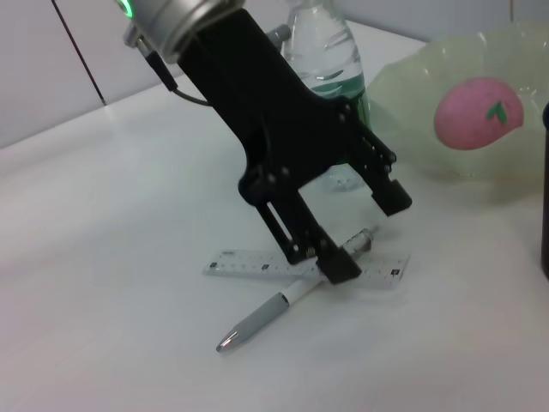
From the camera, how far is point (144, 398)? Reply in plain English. Depth: 32.3 cm.
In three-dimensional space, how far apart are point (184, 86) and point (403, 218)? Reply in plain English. Estimated: 47.4 cm.
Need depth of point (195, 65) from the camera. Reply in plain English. 27.5 cm, roughly.
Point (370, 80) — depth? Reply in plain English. Roughly 62.1 cm from the viewpoint.
